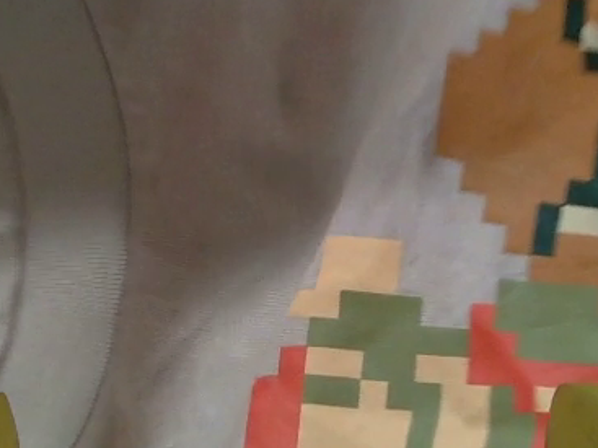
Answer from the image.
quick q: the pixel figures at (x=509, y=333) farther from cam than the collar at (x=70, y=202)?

Yes

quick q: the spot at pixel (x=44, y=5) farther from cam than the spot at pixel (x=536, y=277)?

No

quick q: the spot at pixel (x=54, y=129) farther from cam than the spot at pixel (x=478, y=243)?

No

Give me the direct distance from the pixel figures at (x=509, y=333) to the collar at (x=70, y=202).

Roughly 11.6 centimetres in a straight line.

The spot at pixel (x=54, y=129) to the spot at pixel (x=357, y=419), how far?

About 10.1 centimetres, straight-line.

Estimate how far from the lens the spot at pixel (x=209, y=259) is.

15.0 centimetres.

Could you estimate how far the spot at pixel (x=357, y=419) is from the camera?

Close to 16.2 centimetres.

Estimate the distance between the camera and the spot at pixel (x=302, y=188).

Around 15.4 centimetres.

